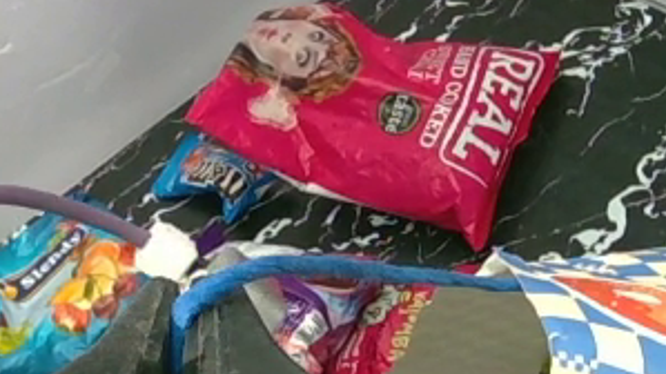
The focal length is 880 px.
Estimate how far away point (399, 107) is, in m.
0.628
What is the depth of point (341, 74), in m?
0.646
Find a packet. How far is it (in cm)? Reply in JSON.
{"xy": [201, 168], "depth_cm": 74.2}
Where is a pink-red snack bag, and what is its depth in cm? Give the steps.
Location: (370, 119)
Edge pixels: (233, 52), (513, 149)
Span in the image = √((513 - 233)² + (149 - 52)²) = 296 px
Real span ≈ 21.8 cm
Depth = focal length · real span / span in the image = 880 · 21.8 / 296 = 64.8 cm
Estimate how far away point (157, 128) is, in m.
0.843
